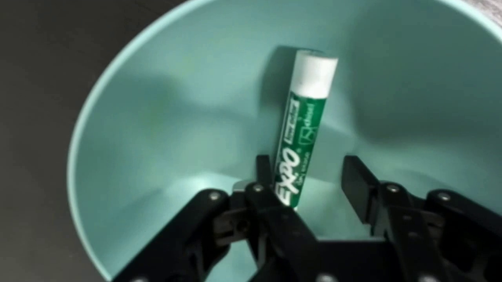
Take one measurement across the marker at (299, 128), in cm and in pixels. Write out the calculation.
Actual size: about 1.8 cm
Edge pixels: (282, 124), (317, 132)
Size in pixels = sqrt((317 - 282)^2 + (132 - 124)^2) = 36 px
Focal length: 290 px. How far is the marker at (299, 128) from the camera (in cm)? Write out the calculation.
Depth = focal length * actual size / size in pixels = 290 * 1.8 / 36 = 14.5 cm
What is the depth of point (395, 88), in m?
0.131
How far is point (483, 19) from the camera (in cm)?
7.9
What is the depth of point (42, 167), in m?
0.176
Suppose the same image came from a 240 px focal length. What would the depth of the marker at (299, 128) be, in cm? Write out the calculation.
Depth = focal length * actual size / size in pixels = 240 * 1.8 / 36 = 12.0 cm
